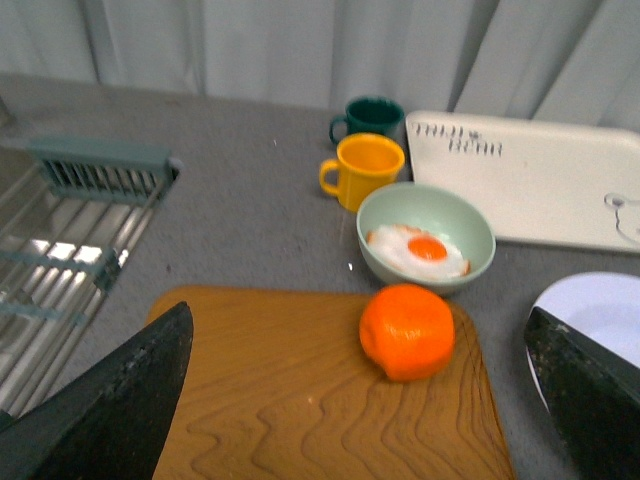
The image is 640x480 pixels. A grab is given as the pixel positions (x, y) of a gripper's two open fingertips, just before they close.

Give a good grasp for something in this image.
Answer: [[353, 313], [460, 361]]

